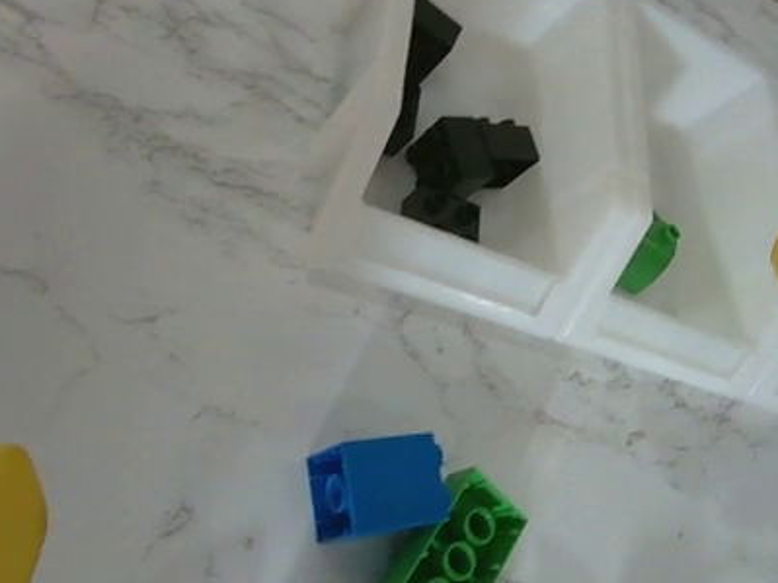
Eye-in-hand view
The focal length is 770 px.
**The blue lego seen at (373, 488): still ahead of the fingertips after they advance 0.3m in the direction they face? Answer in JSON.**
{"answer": false}

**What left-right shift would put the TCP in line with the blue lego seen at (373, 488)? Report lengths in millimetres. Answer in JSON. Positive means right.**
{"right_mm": -18}

